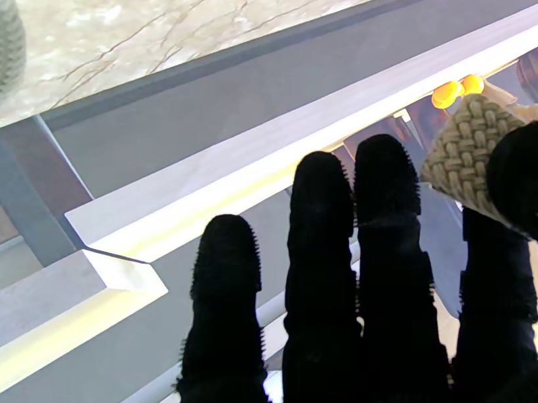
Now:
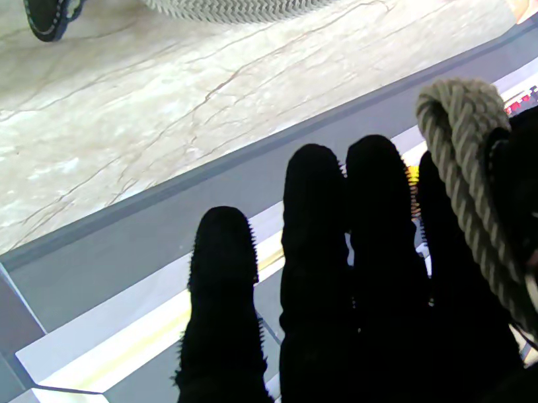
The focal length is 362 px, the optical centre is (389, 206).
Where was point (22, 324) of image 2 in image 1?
[69, 185]
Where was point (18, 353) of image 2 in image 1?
[67, 214]
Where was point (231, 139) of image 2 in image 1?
[282, 13]
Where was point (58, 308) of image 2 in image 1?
[103, 175]
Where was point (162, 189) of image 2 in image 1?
[205, 63]
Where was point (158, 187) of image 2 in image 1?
[201, 60]
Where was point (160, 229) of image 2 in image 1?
[204, 107]
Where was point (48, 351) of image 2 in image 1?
[96, 216]
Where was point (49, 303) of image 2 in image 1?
[94, 168]
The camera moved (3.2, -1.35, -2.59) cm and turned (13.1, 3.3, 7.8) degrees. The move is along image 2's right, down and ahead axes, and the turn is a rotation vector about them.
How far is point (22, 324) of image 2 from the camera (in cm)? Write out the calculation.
Match in image 1: (69, 185)
Lens distortion: too large to triangulate
Estimated depth ≈ 30.4 cm
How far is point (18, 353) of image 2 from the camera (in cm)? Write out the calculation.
Match in image 1: (67, 214)
Lens distortion: too large to triangulate
Estimated depth ≈ 29.5 cm
